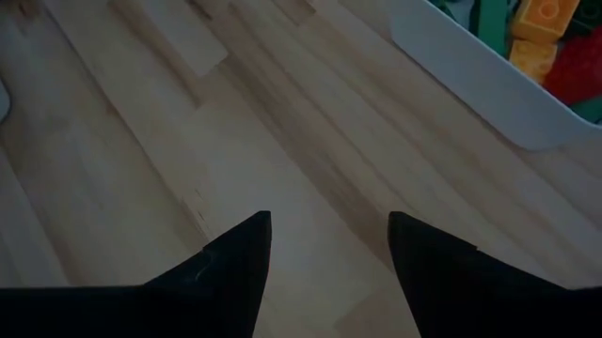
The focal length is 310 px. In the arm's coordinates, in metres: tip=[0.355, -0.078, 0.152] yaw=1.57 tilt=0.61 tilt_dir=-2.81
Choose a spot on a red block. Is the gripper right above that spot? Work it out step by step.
Red block: pixel (574, 79)
Spot straight below the gripper: (359, 231)
Gap right in the image ≈ 0.157 m
Gap up in the image ≈ 0.106 m
Image right, in the arm's axes = (cos(yaw), sin(yaw)) = (cos(1.57), sin(1.57)) = (0.001, 1.000)
Image up, in the arm's axes = (-sin(yaw), cos(yaw)) = (-1.000, 0.001)
Move = gap right × image right + gap up × image up = 0.157 × (0.001, 1.000) + 0.106 × (-1.000, 0.001) = (-0.106, 0.157) m
Goal = tip + move = (0.355, -0.078) + (-0.106, 0.157) = (0.249, 0.079) m
Length of the move = √((-0.106)² + 0.157²) = 0.189 m
Lined up (within 0.02 m)? 0.189 ≥ 0.02, so no
